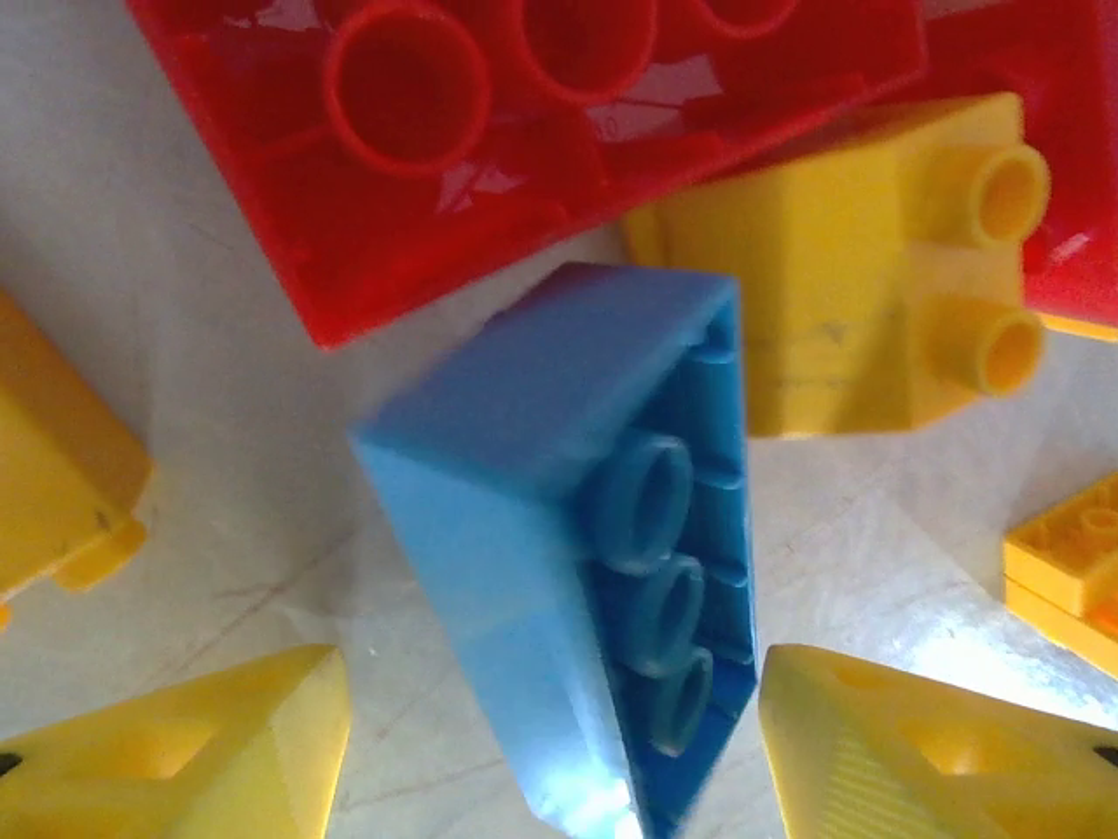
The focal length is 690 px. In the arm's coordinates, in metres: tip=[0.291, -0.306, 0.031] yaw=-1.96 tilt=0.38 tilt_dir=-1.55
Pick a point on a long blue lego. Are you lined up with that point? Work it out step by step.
Long blue lego: pixel (556, 472)
Spot straight below the gripper: (554, 681)
Gap right in the image ≈ -0.009 m
Gap up in the image ≈ 0.042 m
Image right, in the arm's axes = (cos(yaw), sin(yaw)) = (cos(-1.96), sin(-1.96)) = (-0.379, -0.925)
Image up, in the arm's axes = (-sin(yaw), cos(yaw)) = (0.925, -0.379)
Move = gap right × image right + gap up × image up = -0.009 × (-0.379, -0.925) + 0.042 × (0.925, -0.379) = (0.042, -0.008) m
New position = tip + move = (0.291, -0.306) + (0.042, -0.008) = (0.333, -0.314) m
Length of the move = √(0.042² + (-0.008)²) = 0.043 m
Lined up (within 0.02 m)? 0.043 ≥ 0.02, so no
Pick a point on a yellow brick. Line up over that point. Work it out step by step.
Yellow brick: pixel (870, 249)
Spot straight below the gripper: (554, 681)
Gap right in the image ≈ 0.027 m
Gap up in the image ≈ 0.058 m
Image right, in the arm's axes = (cos(yaw), sin(yaw)) = (cos(-1.96), sin(-1.96)) = (-0.379, -0.925)
Image up, in the arm's axes = (-sin(yaw), cos(yaw)) = (0.925, -0.379)
Move = gap right × image right + gap up × image up = 0.027 × (-0.379, -0.925) + 0.058 × (0.925, -0.379) = (0.043, -0.047) m
New position = tip + move = (0.291, -0.306) + (0.043, -0.047) = (0.334, -0.353) m
Length of the move = √(0.043² + (-0.047)²) = 0.064 m
Lined up before the move (within 0.02 m)? 0.064 ≥ 0.02, so no
